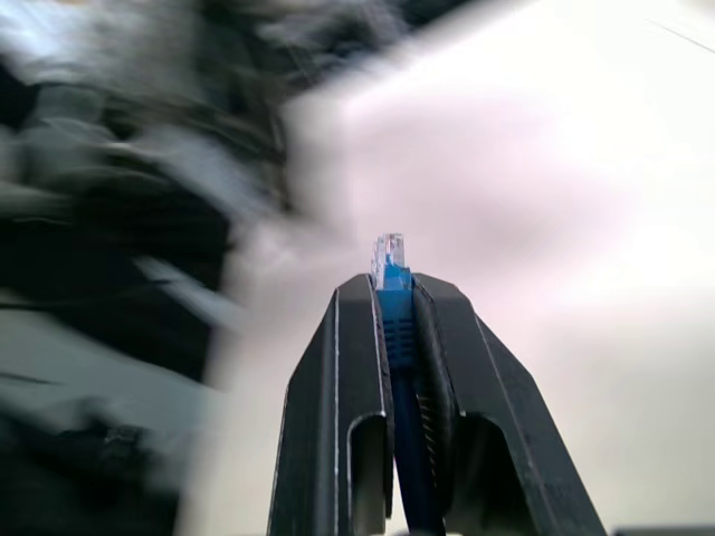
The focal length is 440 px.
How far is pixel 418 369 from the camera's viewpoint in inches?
2.98

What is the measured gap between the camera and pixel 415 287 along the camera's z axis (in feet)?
0.277

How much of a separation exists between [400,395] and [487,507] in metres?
0.021

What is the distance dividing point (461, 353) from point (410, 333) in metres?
0.016

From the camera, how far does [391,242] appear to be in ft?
0.321

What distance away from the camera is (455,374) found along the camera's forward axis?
0.204ft

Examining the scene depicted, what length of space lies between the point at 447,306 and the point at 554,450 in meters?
0.028

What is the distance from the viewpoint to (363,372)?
6.3 centimetres

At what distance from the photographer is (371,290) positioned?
84 mm

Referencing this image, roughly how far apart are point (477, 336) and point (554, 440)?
0.059ft

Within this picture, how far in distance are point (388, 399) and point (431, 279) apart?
33 millimetres

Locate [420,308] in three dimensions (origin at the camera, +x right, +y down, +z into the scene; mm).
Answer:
(12, 7, 78)

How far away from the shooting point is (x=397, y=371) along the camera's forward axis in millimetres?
77

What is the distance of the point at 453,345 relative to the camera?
66 mm

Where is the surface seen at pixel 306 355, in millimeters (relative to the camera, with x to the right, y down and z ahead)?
(-7, 14, 71)

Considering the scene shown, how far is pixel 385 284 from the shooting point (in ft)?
0.283

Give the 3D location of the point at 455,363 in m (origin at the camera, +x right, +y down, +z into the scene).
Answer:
(0.015, 0.014, 0.064)
